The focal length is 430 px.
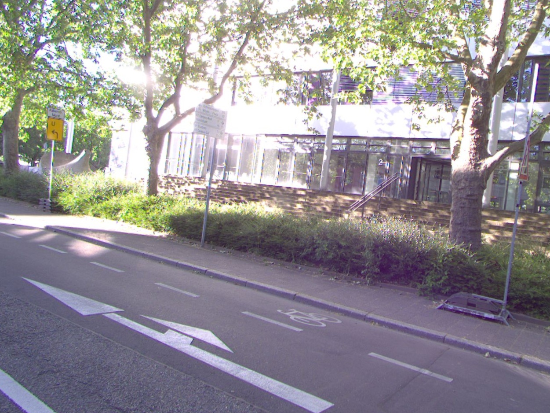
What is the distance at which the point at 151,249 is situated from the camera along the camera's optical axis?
10794 mm

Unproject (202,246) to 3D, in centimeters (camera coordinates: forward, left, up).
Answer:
(1166, 184, -101)

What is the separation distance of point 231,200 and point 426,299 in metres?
14.2

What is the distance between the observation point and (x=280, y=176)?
29.2 metres

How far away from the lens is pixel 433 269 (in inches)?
314

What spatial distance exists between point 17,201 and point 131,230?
25.8 ft

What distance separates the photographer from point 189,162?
30.8 meters

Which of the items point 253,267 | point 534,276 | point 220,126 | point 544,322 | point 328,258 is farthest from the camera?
point 220,126

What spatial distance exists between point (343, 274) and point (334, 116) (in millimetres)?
12457

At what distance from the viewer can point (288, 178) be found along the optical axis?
98.0ft

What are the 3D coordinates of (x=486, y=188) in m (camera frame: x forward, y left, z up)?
(8.25, -4.24, 0.35)

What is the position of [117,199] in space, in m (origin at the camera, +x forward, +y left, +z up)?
(15.20, 5.14, 0.23)

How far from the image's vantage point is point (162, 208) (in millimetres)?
13709

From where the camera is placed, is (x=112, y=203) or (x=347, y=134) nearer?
(x=112, y=203)

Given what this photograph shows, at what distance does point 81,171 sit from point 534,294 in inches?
704

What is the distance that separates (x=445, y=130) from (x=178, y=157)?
66.1ft

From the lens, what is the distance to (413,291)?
8.07 metres

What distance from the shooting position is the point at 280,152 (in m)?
27.4

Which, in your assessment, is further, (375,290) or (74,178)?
(74,178)

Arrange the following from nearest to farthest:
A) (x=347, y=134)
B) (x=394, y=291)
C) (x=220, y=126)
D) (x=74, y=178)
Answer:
(x=394, y=291), (x=220, y=126), (x=74, y=178), (x=347, y=134)

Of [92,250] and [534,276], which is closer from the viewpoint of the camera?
[534,276]

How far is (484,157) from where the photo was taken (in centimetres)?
822

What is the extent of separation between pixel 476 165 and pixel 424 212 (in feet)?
26.6
